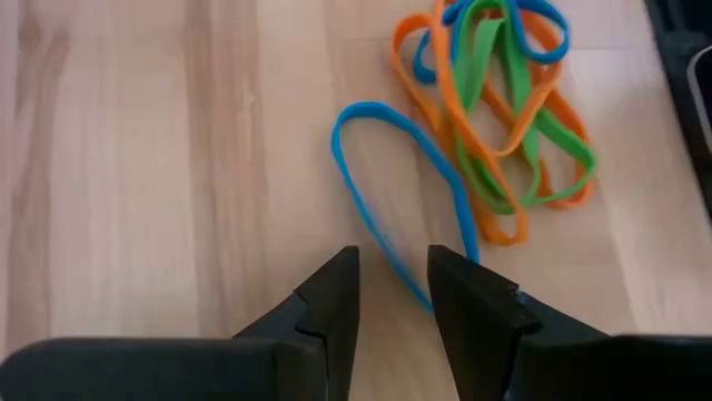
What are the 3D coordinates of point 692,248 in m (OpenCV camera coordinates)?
(0.123, 0.017, 0.132)

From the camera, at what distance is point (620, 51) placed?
145 mm

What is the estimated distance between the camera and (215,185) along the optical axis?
0.355 ft

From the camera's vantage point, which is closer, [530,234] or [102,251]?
[102,251]

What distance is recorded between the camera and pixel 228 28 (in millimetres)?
119

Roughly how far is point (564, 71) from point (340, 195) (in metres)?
0.101

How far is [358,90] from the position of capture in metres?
0.122

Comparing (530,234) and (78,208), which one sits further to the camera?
(530,234)

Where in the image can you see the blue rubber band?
(406, 195)

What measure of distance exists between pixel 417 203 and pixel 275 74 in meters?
0.063

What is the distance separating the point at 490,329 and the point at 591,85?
121mm

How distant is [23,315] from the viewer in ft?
0.306

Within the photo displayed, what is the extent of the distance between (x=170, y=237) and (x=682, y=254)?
0.175m

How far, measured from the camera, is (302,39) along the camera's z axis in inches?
4.83

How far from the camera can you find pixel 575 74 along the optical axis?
0.139 m

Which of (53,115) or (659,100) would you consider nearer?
(53,115)

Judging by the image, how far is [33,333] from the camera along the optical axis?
93 millimetres

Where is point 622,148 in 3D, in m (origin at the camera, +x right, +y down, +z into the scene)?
(0.100, -0.021, 0.136)
